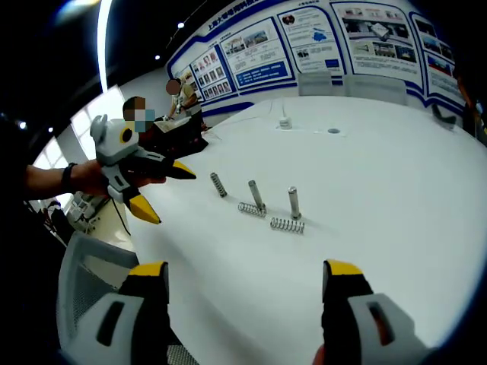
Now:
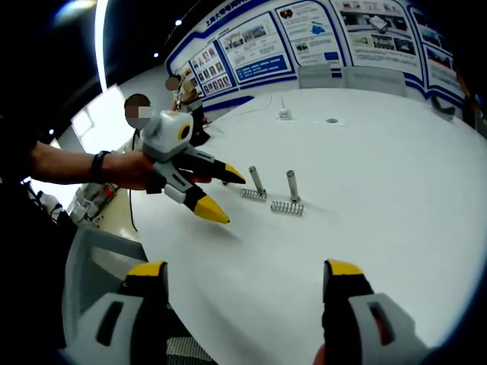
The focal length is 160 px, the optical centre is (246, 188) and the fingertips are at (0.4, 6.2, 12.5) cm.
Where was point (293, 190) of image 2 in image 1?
[294, 207]
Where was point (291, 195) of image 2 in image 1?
[292, 212]
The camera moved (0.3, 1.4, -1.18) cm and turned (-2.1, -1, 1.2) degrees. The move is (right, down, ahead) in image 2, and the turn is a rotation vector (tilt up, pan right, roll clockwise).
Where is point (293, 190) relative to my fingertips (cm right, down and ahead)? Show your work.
Match in image 1: (294, 207)
Lens distortion: small
Without the rotation = (294, 207) rotated by (2.1, 1, -1.2) degrees = (297, 200)
Shift in y = 200 - 190 = 10 px
Pixels from centre = 200 - 188 = 12 px
Depth = (focal length · move down - pixels from centre · move ahead) / shift = (160 · 1.4 - 12 · (-1.18)) / 10 = (224 - (-14.16)) / 10 = 238.16 / 10 = 23.8 cm
Right of the camera ≈ 7.2 cm
Down from the camera ≈ 0.3 cm
Offset = (right, down, depth) - fingertips = (7.2, 0.3, 23.8) - (0.4, 6.2, 12.5) = (6.8, -5.9, 11.3) cm
Would the fingertips close on that exact spot? no
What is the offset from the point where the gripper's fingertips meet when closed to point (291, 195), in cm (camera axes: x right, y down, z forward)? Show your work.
Match in image 1: (292, 212)
Lens distortion: small
Without the rotation = (292, 212) rotated by (2.1, 1, -1.2) degrees = (295, 205)
Shift in y = 205 - 195 = 10 px
Pixels from centre = 205 - 188 = 17 px
Depth = (focal length · move down - pixels from centre · move ahead) / shift = (160 · 1.4 - 17 · (-1.18)) / 10 = (224 - (-20.06)) / 10 = 244.06 / 10 = 24.4 cm
Right of the camera ≈ 7.1 cm
Down from the camera ≈ 1.2 cm
Offset = (right, down, depth) - fingertips = (7.1, 1.2, 24.4) - (0.4, 6.2, 12.5) = (6.7, -5.0, 11.9) cm
Would the fingertips close on that exact spot? no
